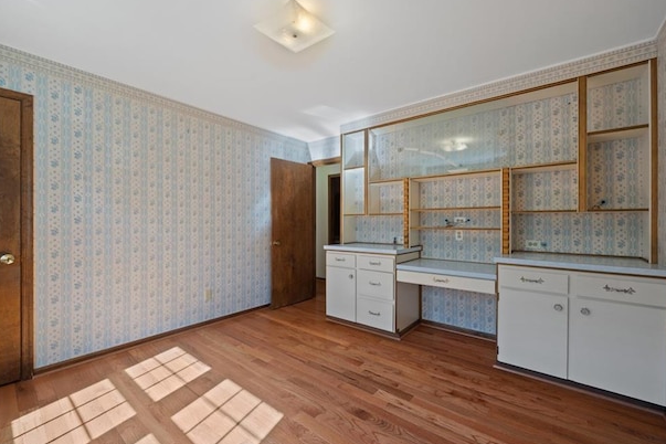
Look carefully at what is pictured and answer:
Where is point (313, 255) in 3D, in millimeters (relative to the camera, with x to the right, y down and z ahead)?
(-297, 516, 4497)

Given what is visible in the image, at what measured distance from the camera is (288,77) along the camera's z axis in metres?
2.57

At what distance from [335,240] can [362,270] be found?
265cm

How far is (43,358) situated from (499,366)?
140 inches

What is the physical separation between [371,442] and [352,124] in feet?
10.7

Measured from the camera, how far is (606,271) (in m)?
1.86

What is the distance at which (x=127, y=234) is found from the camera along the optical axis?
275 centimetres

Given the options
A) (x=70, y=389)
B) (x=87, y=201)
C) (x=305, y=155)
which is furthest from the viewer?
(x=305, y=155)

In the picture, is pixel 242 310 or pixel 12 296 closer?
pixel 12 296

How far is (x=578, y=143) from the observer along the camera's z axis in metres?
2.28

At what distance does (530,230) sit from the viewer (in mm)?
2653

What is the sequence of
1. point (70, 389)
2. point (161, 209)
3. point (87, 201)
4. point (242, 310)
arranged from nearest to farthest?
point (70, 389) → point (87, 201) → point (161, 209) → point (242, 310)

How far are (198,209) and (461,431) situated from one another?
3054 mm

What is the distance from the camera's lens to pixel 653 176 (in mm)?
1967

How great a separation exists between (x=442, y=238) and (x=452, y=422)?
1831 mm

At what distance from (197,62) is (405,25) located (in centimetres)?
162

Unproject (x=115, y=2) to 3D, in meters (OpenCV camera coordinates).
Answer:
(-1.25, -1.26, 1.70)

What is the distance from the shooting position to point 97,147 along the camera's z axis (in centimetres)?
255

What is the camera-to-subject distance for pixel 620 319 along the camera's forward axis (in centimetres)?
184

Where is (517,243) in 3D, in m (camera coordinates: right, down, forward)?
(1.74, 0.20, 2.71)

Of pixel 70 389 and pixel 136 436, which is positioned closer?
pixel 136 436

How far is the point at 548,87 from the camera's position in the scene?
238 centimetres

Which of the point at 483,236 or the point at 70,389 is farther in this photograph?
the point at 483,236
